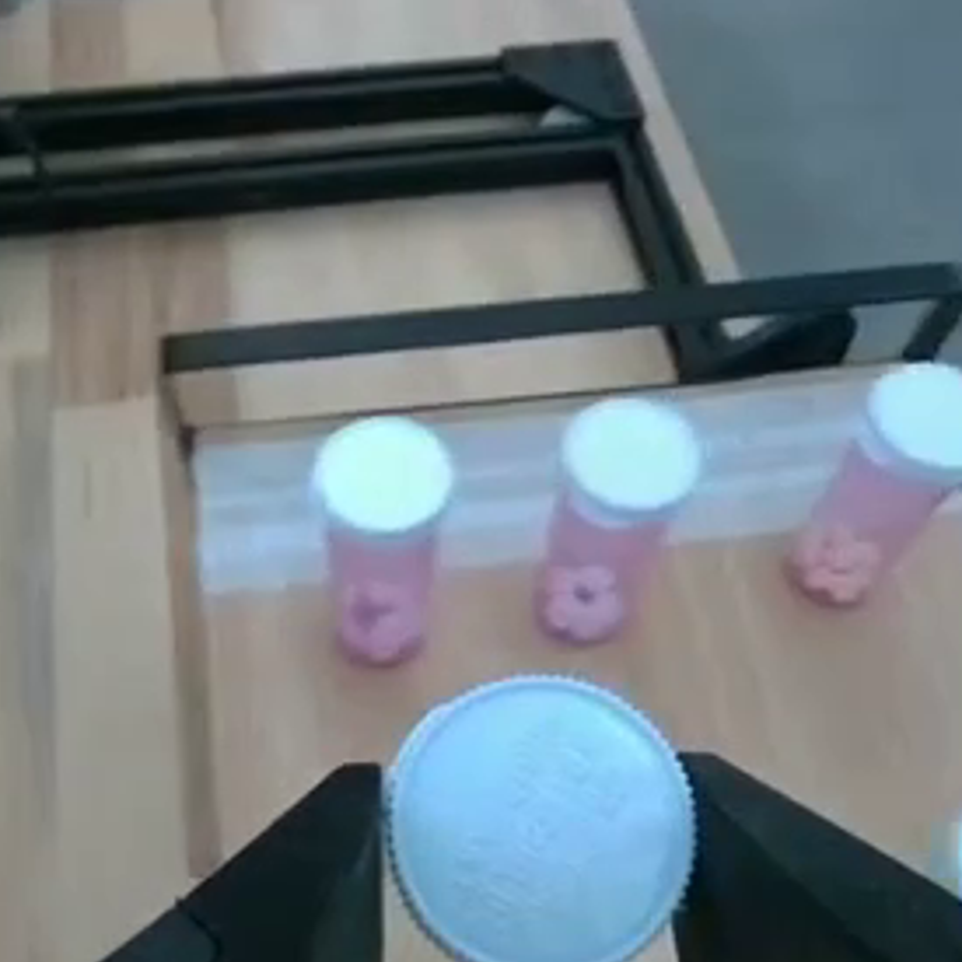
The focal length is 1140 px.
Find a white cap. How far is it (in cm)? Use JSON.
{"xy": [543, 799], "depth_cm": 9.1}
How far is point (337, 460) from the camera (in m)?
0.216
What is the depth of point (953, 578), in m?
0.280
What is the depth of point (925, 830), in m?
0.249
